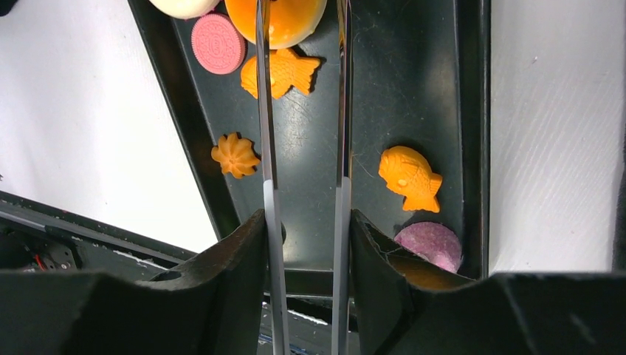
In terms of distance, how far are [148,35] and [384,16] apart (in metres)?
0.179

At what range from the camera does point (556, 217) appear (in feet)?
0.775

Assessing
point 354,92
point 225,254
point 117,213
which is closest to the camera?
point 225,254

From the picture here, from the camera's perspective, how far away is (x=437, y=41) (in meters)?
0.210

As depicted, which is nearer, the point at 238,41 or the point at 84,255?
the point at 238,41

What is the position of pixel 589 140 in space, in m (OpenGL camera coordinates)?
(0.184, 0.025, -0.209)

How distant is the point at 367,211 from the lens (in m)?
0.282

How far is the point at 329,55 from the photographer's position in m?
0.234

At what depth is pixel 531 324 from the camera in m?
0.031

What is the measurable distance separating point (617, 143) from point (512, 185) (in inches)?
2.51

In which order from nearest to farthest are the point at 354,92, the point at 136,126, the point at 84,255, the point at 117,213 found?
the point at 354,92
the point at 136,126
the point at 117,213
the point at 84,255

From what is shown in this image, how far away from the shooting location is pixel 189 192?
0.336 m

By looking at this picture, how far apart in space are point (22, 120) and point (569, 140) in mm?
528

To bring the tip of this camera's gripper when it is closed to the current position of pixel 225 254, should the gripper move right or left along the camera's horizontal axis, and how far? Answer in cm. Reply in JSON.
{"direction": "left", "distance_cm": 2.3}

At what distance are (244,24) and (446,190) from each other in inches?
7.58

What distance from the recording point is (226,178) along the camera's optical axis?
0.312 m

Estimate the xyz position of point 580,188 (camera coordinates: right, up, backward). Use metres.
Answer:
(0.190, -0.007, -0.223)

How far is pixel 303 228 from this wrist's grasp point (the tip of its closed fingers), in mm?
164

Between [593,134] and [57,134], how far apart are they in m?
0.495

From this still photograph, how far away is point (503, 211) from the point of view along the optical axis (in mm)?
246

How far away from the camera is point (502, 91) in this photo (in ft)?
0.695

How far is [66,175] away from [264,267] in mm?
388

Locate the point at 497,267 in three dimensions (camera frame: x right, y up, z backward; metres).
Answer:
(0.158, -0.075, -0.268)

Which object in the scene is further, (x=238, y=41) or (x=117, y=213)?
(x=117, y=213)

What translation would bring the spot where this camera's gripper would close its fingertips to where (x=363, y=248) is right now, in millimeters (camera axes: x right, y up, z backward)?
(18, -5, 51)

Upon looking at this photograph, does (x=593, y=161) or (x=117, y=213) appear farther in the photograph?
(x=117, y=213)

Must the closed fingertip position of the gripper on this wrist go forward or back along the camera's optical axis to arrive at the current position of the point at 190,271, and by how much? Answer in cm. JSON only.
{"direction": "back", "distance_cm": 7.3}
